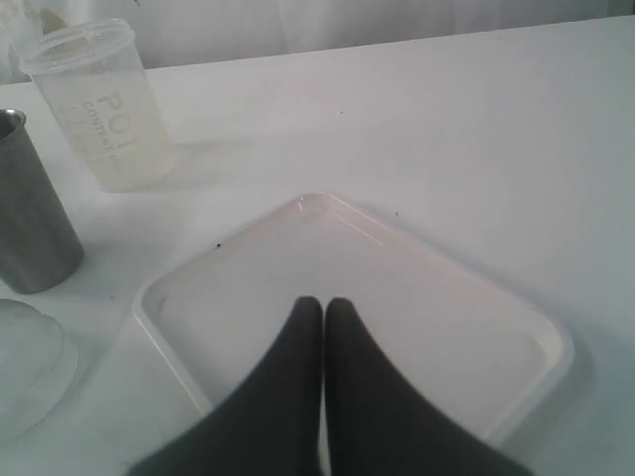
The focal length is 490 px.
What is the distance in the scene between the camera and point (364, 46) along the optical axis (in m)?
0.737

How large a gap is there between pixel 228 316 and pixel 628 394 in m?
0.236

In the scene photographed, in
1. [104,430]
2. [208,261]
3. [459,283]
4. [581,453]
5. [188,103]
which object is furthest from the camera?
[188,103]

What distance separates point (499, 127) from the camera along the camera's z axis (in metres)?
0.482

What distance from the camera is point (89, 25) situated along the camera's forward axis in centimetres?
48.1

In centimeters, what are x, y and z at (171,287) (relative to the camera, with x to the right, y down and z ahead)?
(-10.7, 5.1, 36.1)

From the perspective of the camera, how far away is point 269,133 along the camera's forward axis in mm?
550

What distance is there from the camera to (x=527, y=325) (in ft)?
0.953

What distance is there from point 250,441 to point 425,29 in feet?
2.491

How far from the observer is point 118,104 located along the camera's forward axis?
1.464ft

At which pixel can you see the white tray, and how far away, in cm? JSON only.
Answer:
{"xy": [551, 342], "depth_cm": 27.9}

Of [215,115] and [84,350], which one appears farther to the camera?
[215,115]

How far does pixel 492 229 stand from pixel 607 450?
0.167m

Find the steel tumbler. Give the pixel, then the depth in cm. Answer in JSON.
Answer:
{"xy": [30, 219], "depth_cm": 35.5}

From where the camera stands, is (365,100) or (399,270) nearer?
(399,270)

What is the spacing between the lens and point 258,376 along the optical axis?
8.1 centimetres

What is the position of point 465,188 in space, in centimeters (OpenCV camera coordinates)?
(12.5, -2.4, 41.0)

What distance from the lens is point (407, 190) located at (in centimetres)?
42.2

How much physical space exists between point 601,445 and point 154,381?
0.246m
